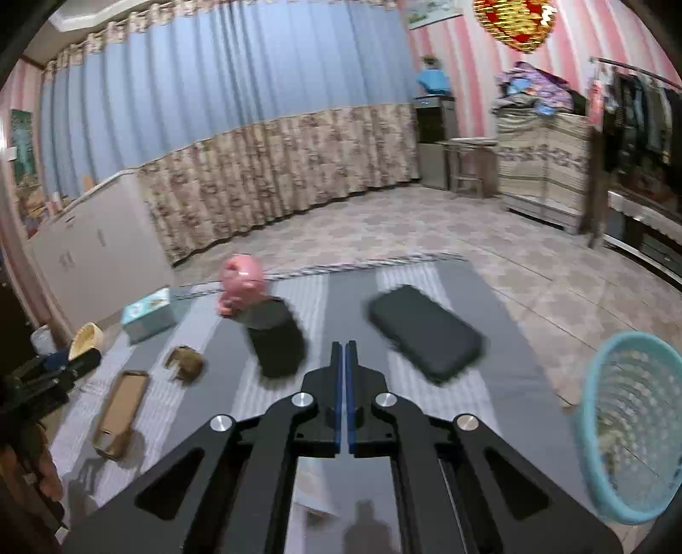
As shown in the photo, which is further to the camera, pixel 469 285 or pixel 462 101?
pixel 462 101

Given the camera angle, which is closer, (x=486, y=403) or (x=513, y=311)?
(x=486, y=403)

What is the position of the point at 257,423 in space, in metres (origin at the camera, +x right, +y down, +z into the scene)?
(-0.026, 0.043, 0.067)

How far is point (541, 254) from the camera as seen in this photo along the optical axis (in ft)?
3.99

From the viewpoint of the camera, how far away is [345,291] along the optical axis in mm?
408

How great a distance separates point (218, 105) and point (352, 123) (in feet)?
4.32

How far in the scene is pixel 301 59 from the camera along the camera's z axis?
1.78m

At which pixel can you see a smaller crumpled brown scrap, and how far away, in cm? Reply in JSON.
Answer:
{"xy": [186, 362], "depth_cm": 27.9}

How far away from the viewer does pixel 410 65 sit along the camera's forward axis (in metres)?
2.19

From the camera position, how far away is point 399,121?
8.028ft

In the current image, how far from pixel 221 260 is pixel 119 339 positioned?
162.0 cm

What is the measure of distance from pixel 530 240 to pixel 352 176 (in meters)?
1.84

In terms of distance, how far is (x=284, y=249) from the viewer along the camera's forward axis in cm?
184.2

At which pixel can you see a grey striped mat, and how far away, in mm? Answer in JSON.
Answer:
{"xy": [409, 273], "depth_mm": 415}

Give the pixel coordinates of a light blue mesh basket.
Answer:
(631, 426)

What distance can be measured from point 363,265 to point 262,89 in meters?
2.23

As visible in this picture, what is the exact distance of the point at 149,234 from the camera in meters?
1.41

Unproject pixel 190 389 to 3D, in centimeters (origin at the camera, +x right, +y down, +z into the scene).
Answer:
(-19.6, 14.2, 27.7)

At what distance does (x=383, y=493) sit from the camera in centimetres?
15.6

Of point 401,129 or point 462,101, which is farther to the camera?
point 401,129
